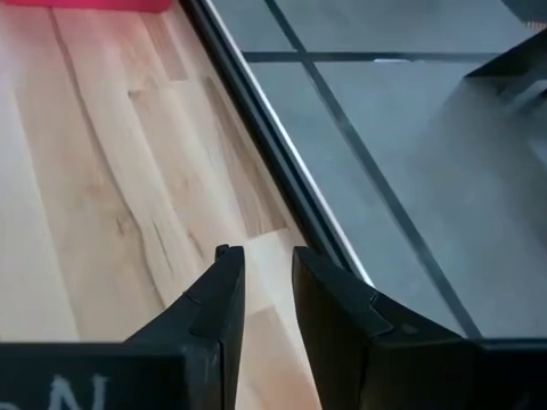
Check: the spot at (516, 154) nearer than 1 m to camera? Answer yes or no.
No
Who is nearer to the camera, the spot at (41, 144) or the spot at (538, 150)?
That would be the spot at (41, 144).
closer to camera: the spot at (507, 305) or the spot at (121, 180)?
The spot at (121, 180) is closest.
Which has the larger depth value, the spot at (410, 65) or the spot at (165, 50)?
The spot at (410, 65) sits farther back.
